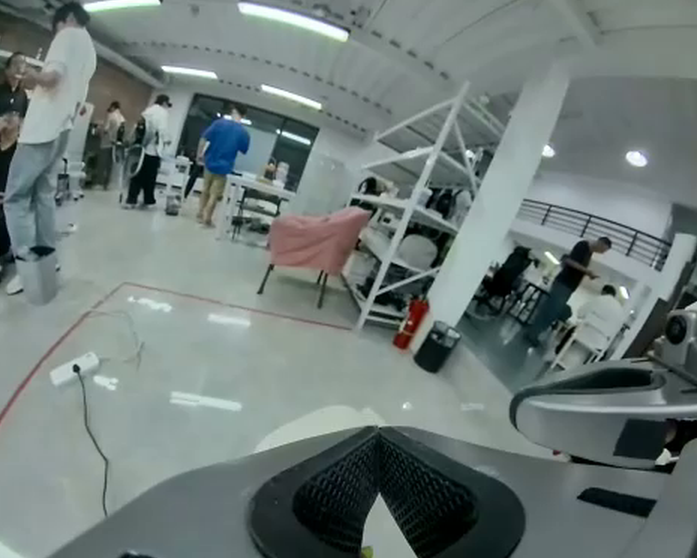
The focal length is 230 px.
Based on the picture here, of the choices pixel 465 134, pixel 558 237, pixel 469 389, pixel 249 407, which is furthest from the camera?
pixel 558 237

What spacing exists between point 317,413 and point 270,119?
6580 millimetres

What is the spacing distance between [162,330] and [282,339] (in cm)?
65.5

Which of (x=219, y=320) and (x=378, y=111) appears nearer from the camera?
(x=219, y=320)

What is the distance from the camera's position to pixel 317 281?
2368 millimetres

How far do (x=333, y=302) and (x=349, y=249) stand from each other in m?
0.51

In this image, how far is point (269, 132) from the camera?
17.104ft

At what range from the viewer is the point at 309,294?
2018 millimetres

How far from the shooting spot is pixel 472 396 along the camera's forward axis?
120.2 cm

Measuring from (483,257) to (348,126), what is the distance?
526.0 centimetres

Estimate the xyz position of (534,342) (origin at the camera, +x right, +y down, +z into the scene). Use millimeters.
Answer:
(2437, 765, 2324)

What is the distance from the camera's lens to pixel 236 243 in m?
2.65

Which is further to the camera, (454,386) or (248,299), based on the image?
(248,299)

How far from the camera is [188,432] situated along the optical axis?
1.968 ft

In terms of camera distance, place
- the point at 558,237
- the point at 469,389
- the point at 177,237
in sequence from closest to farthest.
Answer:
the point at 469,389 < the point at 177,237 < the point at 558,237

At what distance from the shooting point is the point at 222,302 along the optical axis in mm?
1430

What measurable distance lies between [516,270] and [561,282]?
27.17 inches

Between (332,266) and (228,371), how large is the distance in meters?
1.09

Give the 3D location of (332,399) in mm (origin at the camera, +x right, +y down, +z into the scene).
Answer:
(-88, 571, 983)

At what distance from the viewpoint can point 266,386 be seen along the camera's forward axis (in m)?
0.93

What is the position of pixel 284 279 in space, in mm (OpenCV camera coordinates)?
(-608, 0, 2138)

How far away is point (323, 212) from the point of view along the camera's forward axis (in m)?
5.65

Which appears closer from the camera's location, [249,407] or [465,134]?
[249,407]
